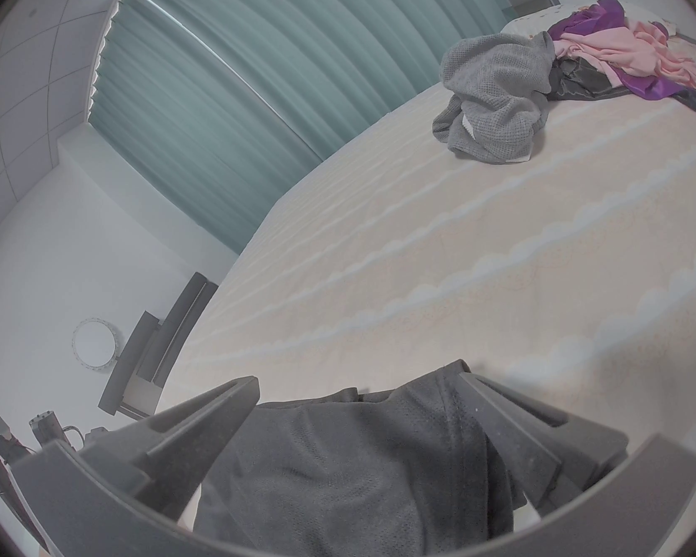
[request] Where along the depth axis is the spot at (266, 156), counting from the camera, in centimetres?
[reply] That's 149.4 centimetres.
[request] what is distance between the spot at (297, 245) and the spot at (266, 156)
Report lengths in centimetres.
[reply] roughly 146.6 centimetres
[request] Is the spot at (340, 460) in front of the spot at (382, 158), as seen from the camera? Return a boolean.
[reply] true
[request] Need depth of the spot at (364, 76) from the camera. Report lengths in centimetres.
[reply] Estimated at 98.2 centimetres.
